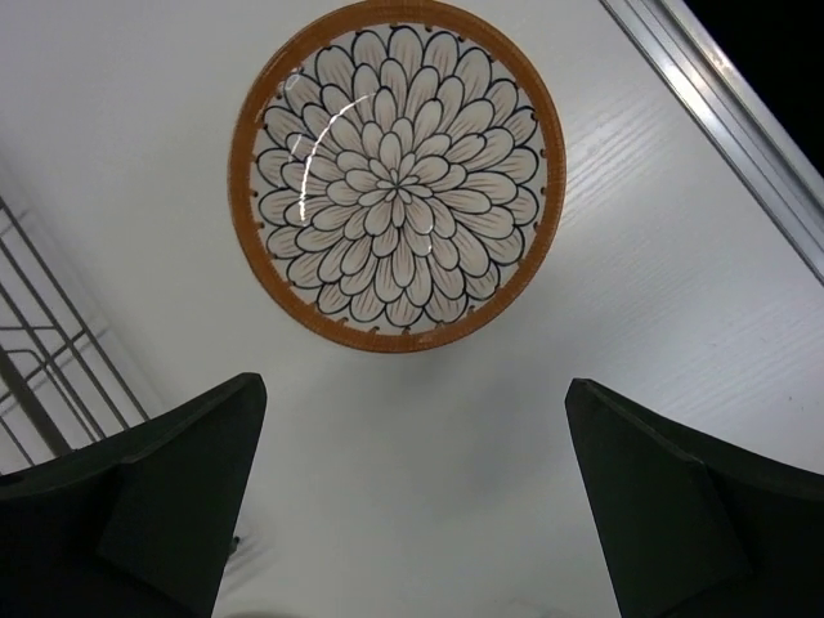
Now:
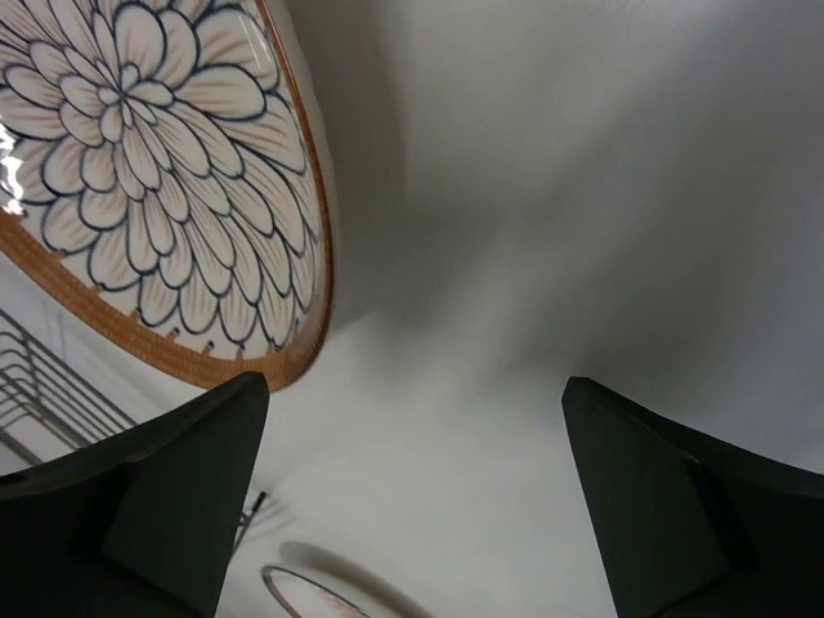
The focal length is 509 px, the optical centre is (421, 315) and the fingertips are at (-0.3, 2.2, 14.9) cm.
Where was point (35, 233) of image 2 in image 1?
[263, 239]
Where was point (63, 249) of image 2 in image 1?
[275, 254]
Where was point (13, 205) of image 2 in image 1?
[257, 218]
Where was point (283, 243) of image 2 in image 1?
[462, 274]
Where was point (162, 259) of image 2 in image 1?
[345, 277]
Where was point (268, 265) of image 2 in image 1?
[441, 285]
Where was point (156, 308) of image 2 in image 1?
[330, 304]
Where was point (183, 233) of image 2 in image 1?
[375, 263]
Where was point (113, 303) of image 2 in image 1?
[297, 295]
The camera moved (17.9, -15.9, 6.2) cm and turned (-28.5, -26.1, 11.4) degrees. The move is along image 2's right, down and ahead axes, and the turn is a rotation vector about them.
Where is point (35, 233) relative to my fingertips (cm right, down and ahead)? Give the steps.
Match in image 1: (263, 239)
Lens distortion: small
Corrected for the turn = (263, 239) rotated by (28.5, 26.1, -11.4) degrees = (453, -42)
Disparity in x = 453 − 35 = 418 px
Pixels from centre = 453 − 421 = 32 px
Depth = (focal length × move right − pixels from centre × move ahead) ÷ disparity = (509 × 17.9 − 32 × 6.2) ÷ 418 = (9111.1 − 198.4) ÷ 418 = 8912.7 ÷ 418 = 21.3 cm
Right of the camera ≈ -16.4 cm
Down from the camera ≈ -3.5 cm
From the fingertips = (right, down, depth) − fingertips = (-16.4, -3.5, 21.3) − (-0.3, 2.2, 14.9) = (-16.1, -5.7, 6.4) cm
Would the fingertips close on that exact spot? no
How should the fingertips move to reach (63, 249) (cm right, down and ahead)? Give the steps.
Match in image 1: (275, 254)
Lens distortion: small
Corrected for the turn = (275, 254) rotated by (28.5, 26.1, -11.4) degrees = (470, -28)
Disparity in x = 470 − 63 = 407 px
Pixels from centre = 470 − 421 = 49 px
Depth = (focal length × move right − pixels from centre × move ahead) ÷ disparity = (509 × 17.9 − 49 × 6.2) ÷ 407 = (9111.1 − 303.8) ÷ 407 = 8807.3 ÷ 407 = 21.6 cm
Right of the camera ≈ -15.4 cm
Down from the camera ≈ -2.8 cm
From the fingertips = (right, down, depth) − fingertips = (-15.4, -2.8, 21.6) − (-0.3, 2.2, 14.9) = (-15.1, -5.0, 6.7) cm
Would the fingertips close on that exact spot? no
